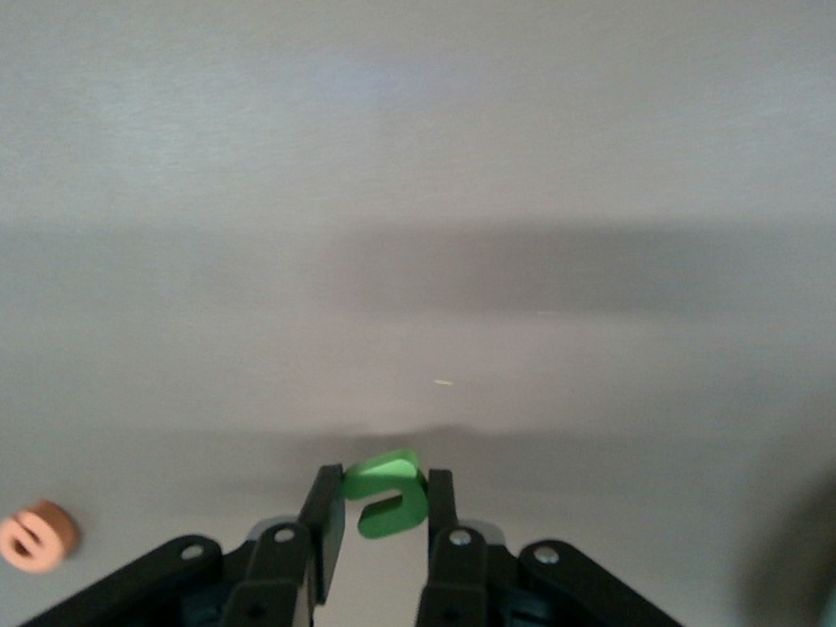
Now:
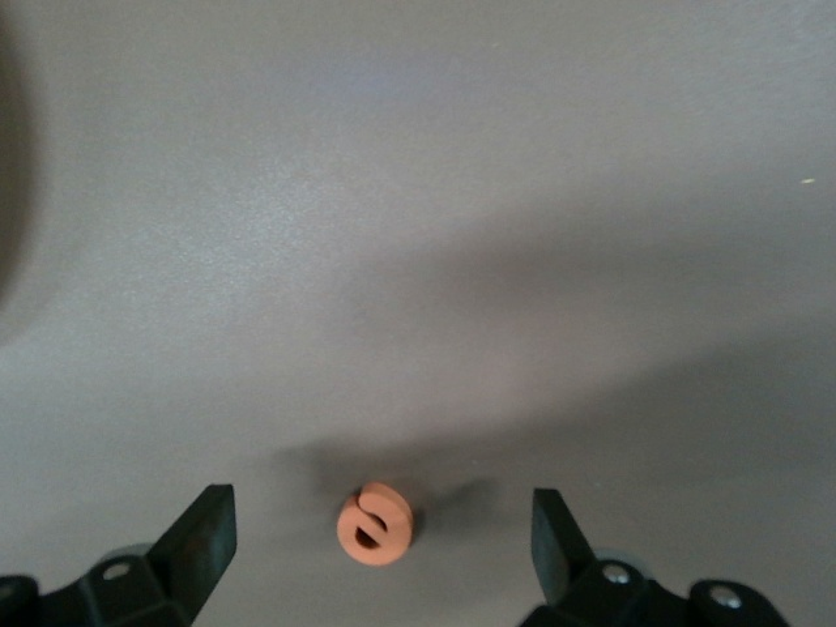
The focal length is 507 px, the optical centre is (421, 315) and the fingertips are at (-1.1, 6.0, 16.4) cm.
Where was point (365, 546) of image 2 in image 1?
[21, 555]
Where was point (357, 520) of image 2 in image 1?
[16, 534]
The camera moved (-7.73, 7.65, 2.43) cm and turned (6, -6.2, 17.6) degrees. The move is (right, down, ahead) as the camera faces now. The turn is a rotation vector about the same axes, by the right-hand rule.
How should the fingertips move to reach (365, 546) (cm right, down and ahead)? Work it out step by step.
In image 1: (21, 555)
Lens distortion: small
Corrected for the turn = (21, 555) rotated by (-6, 6.2, -17.6) degrees = (176, 708)
Shift in x = 176 − 365 = -189 px
Pixels from centre = 176 − 421 = -245 px
Depth = (focal length × move right − pixels from centre × move ahead) / shift = (507 × (-7.73) − (-245) × 2.43) / (-189) = (-3919.11 − (-595.35)) / (-189) = -3323.76 / (-189) = 17.6 cm
Right of the camera = (x − centre x) × depth / focal length = (365 − 421) × 17.6 / 507 = -1.9 cm
Down from the camera = (y − centre y) × depth / focal length = (546 − 315) × 17.6 / 507 = 8.0 cm
Offset = (right, down, depth) − fingertips = (-1.9, 8.0, 17.6) − (-1.1, 6.0, 16.4) = (-0.8, 2.0, 1.2) cm
Is that point where the fingertips would close? no
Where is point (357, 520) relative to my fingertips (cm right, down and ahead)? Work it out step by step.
In image 1: (16, 534)
Lens distortion: small
Corrected for the turn = (16, 534) rotated by (-6, 6.2, -17.6) degrees = (166, 687)
Shift in x = 166 − 357 = -191 px
Pixels from centre = 166 − 421 = -255 px
Depth = (focal length × move right − pixels from centre × move ahead) / shift = (507 × (-7.73) − (-255) × 2.43) / (-191) = (-3919.11 − (-619.65)) / (-191) = -3299.46 / (-191) = 17.3 cm
Right of the camera = (x − centre x) × depth / focal length = (357 − 421) × 17.3 / 507 = -2.2 cm
Down from the camera = (y − centre y) × depth / focal length = (520 − 315) × 17.3 / 507 = 7.0 cm
Offset = (right, down, depth) − fingertips = (-2.2, 7.0, 17.3) − (-1.1, 6.0, 16.4) = (-1.1, 1.0, 0.9) cm
Is that point where the fingertips would close? maybe
